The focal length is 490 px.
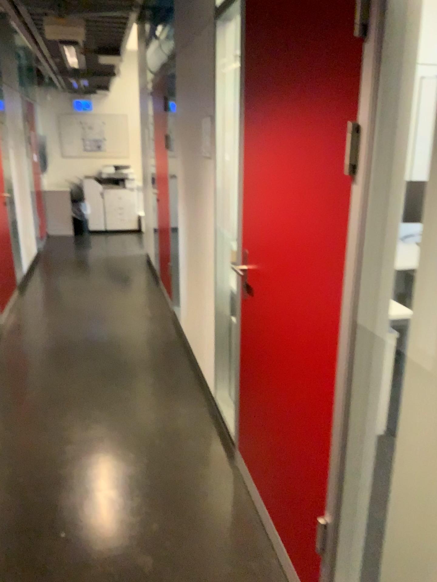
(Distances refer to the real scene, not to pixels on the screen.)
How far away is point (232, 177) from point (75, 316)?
2717 millimetres

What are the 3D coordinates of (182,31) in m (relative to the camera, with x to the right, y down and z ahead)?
(-0.22, -1.56, 3.02)

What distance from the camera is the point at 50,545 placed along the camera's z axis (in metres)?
2.01

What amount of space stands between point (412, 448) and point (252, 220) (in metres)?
1.11

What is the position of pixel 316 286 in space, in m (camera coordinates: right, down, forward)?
(0.30, 0.01, 1.48)

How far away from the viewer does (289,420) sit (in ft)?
5.78

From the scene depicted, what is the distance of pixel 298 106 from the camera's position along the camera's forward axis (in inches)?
59.3

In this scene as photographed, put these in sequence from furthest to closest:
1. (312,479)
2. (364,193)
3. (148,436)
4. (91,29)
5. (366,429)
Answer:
(91,29), (148,436), (312,479), (366,429), (364,193)

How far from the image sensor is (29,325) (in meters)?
4.45

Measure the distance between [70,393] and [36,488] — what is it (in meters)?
0.92

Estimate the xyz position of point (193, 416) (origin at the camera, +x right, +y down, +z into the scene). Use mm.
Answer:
(-146, 798, 2965)

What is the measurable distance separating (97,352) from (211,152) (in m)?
1.92

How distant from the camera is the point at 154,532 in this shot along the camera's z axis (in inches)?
81.7

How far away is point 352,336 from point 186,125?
228 centimetres

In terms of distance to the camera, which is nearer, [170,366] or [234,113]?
[234,113]

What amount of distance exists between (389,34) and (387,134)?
0.21m

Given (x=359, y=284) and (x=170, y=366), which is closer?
(x=359, y=284)

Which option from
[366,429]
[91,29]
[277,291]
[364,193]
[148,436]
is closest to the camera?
[364,193]

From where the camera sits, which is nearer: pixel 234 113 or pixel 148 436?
pixel 234 113

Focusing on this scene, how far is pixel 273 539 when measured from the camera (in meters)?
2.02

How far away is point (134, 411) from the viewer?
301 cm

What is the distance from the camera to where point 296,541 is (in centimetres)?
174

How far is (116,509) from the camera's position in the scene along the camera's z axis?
221 centimetres
